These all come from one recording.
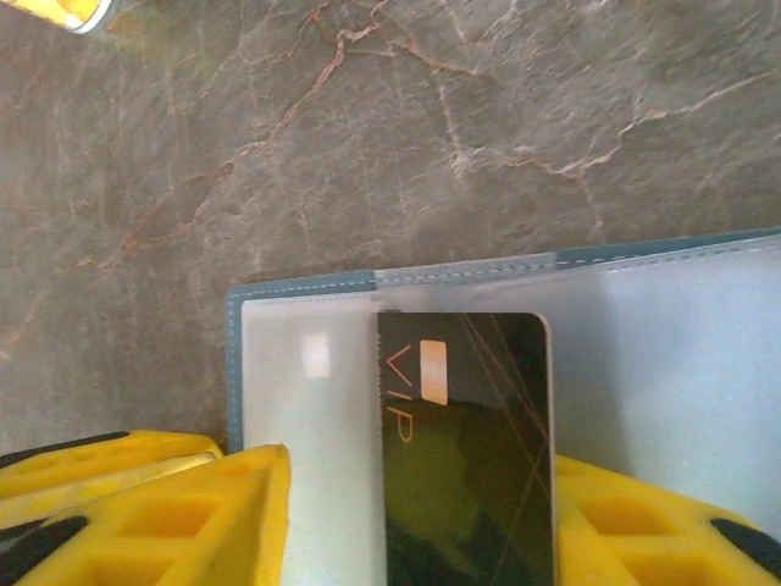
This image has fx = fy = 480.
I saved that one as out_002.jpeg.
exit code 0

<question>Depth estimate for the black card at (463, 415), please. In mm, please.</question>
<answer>Its depth is about 73 millimeters.</answer>
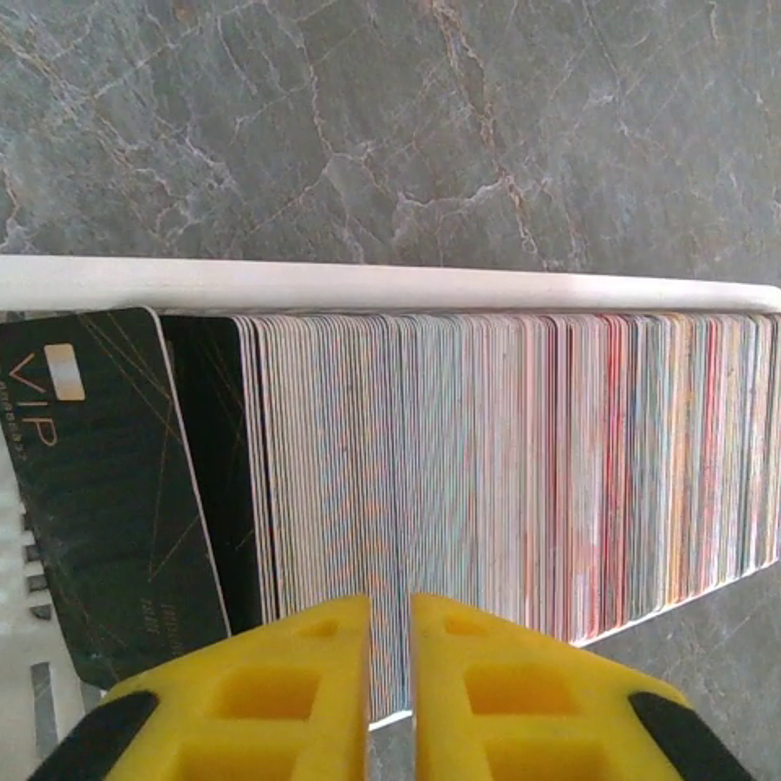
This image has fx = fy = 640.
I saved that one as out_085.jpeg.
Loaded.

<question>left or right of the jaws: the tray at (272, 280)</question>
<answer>The tray at (272, 280)? left.</answer>
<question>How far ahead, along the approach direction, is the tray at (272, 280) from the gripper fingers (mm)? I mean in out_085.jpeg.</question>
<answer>51 millimeters from the fingertips.</answer>
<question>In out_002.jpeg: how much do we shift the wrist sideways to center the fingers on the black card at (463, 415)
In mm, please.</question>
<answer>About 10 millimeters to the right, I think.</answer>
